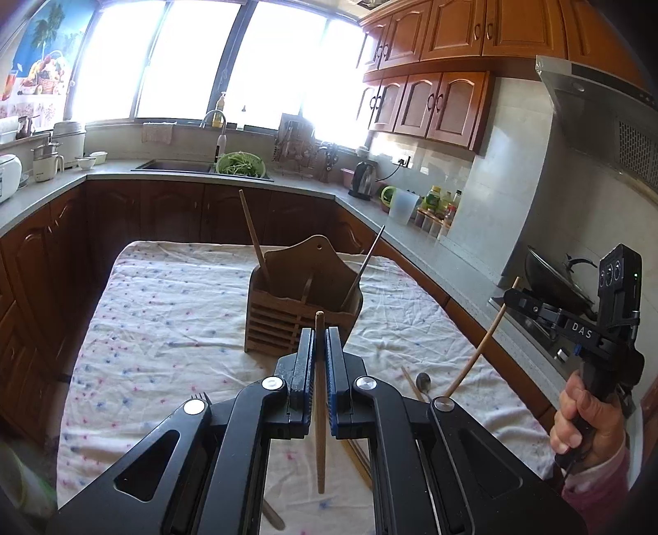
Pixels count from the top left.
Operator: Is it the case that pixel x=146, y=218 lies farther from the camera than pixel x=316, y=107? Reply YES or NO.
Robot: NO
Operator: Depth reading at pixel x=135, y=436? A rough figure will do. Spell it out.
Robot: Nineteen centimetres
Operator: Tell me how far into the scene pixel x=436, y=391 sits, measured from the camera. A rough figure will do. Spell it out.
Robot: Thirty-seven centimetres
